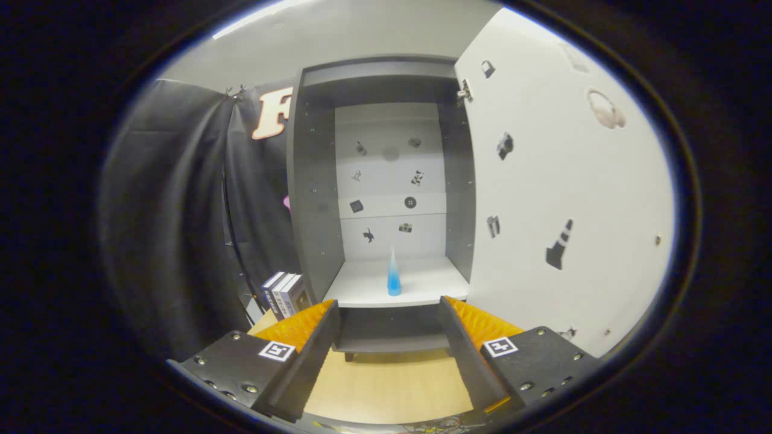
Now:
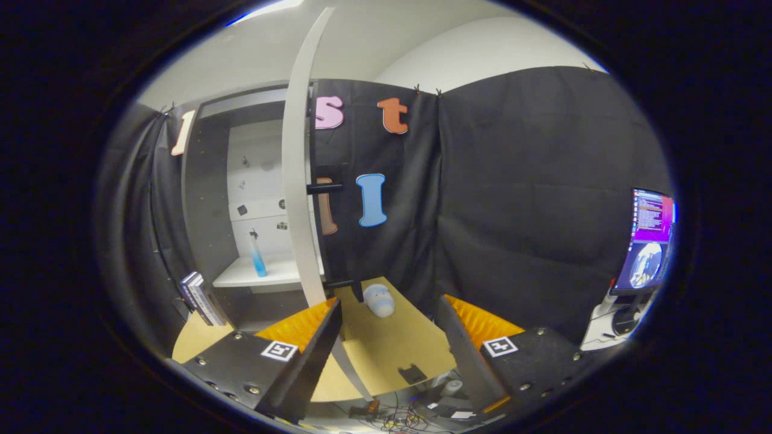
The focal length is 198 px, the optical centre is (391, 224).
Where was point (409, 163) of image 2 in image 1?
hidden
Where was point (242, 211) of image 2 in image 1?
[357, 207]
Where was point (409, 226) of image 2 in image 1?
hidden
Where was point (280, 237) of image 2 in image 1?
[403, 241]
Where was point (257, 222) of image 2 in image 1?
[374, 222]
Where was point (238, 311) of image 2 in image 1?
[343, 329]
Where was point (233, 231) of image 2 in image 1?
[341, 231]
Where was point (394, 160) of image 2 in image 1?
hidden
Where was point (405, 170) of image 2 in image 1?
hidden
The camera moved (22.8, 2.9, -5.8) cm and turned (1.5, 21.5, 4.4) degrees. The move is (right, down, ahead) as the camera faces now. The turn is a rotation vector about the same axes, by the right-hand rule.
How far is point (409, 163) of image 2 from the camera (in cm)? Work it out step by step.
Match in image 1: hidden, so can't triangulate
Depth by eye ≈ 93.7 cm
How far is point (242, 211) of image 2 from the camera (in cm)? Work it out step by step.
Match in image 1: (357, 207)
Lens distortion: too large to triangulate
Depth by eye ≈ 58.5 cm
